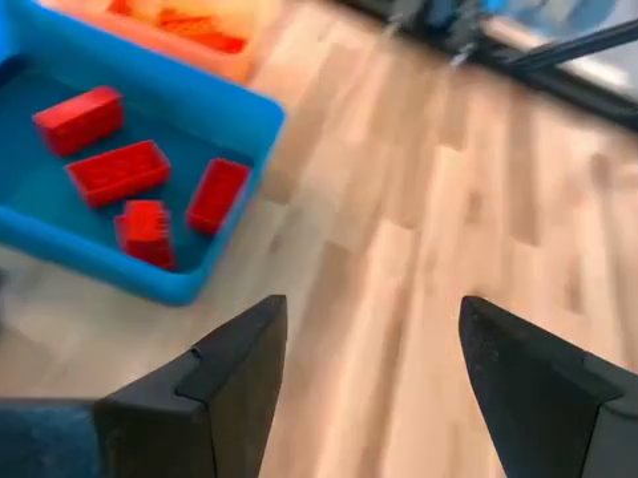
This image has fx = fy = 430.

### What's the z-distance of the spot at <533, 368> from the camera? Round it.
~7 cm

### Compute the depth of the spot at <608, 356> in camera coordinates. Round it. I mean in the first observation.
~40 cm

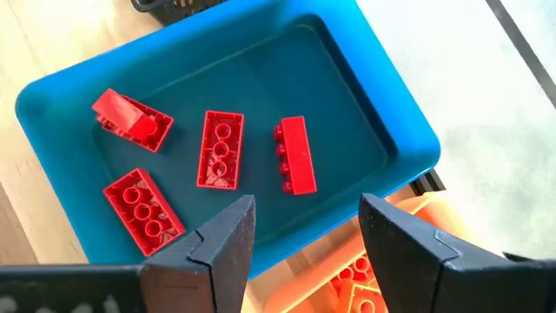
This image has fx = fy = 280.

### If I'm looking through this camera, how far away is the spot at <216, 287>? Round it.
~6 cm

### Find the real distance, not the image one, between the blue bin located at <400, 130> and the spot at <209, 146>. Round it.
~17 cm

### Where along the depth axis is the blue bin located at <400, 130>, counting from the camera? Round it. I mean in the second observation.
~26 cm

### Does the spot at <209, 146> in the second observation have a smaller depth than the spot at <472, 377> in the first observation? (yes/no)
No

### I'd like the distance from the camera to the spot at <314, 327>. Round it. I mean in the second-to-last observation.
~34 cm

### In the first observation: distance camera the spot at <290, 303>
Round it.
~35 cm

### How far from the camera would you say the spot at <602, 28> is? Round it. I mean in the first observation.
~58 cm

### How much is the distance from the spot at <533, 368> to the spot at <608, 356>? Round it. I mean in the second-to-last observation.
~42 cm

